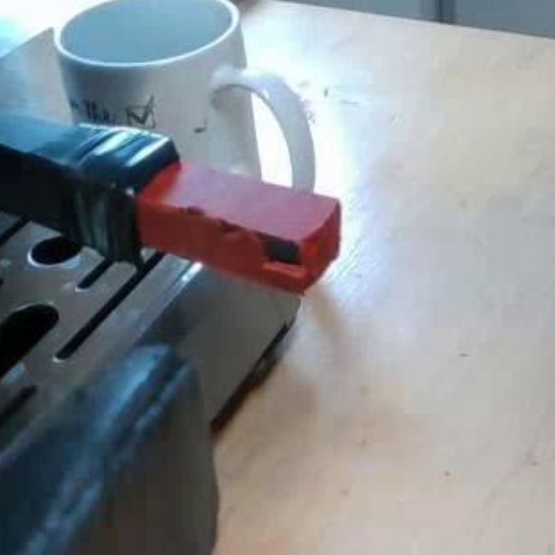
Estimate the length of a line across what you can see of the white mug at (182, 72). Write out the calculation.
Physical size ~ 11.3 cm
Endpoints: (55, 41), (300, 102)
Size in pixels = sqrt((300 - 55)**2 + (102 - 41)**2) = 252 px
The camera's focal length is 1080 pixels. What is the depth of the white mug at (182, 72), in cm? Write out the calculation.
Depth = focal length * physical size / size in pixels = 1080 * 11.3 / 252 = 48.4 cm
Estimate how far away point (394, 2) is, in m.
1.47
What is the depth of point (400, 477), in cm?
38.1
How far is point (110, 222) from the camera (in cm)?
26.0
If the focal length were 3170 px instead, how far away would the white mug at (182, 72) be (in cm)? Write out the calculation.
Depth = focal length * physical size / size in pixels = 3170 * 11.3 / 252 = 142.1 cm
